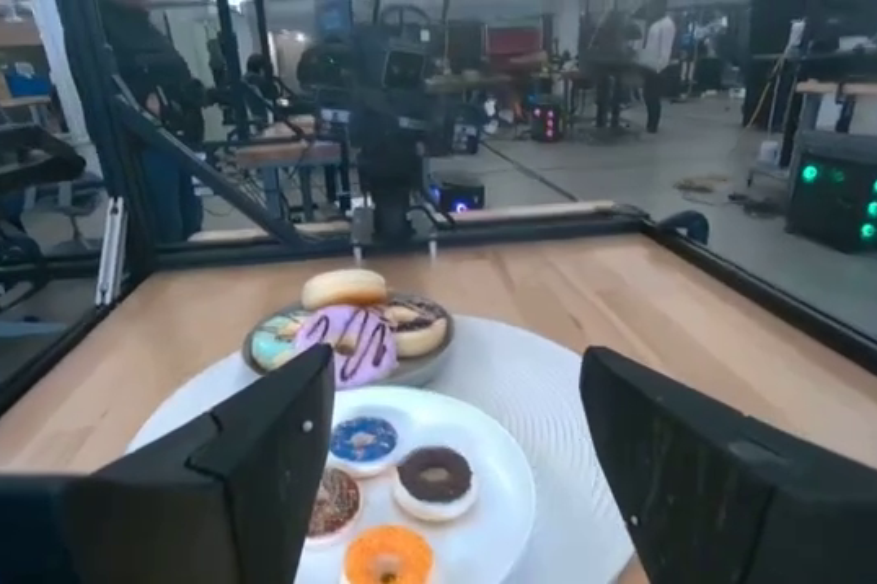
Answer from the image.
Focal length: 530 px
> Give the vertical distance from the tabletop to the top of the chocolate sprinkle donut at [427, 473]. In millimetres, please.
27
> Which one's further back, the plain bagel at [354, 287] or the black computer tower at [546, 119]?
black computer tower
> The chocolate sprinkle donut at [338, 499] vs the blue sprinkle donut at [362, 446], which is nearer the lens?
chocolate sprinkle donut
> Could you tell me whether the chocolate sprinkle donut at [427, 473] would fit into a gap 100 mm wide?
Yes
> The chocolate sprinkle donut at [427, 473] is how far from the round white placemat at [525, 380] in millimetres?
151
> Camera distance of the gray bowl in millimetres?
419
